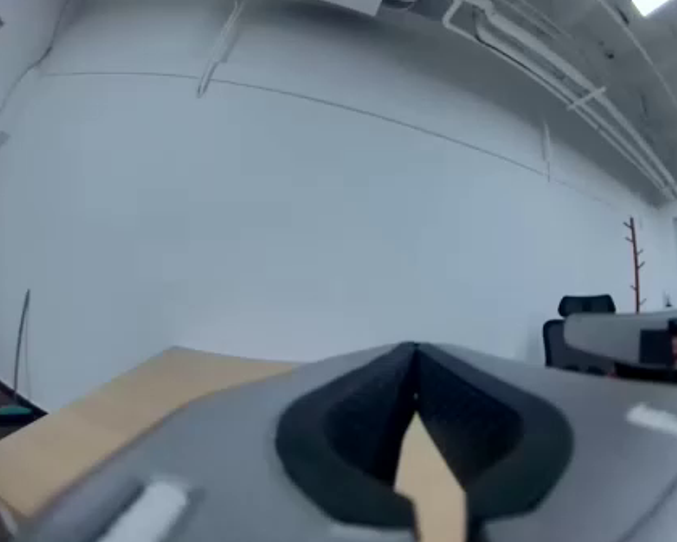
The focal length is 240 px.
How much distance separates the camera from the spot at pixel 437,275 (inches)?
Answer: 48.9 inches
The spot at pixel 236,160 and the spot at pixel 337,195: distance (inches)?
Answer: 20.9 inches
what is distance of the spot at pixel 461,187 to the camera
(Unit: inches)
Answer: 50.5 inches
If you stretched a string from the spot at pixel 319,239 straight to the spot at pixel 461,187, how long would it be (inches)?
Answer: 35.7 inches
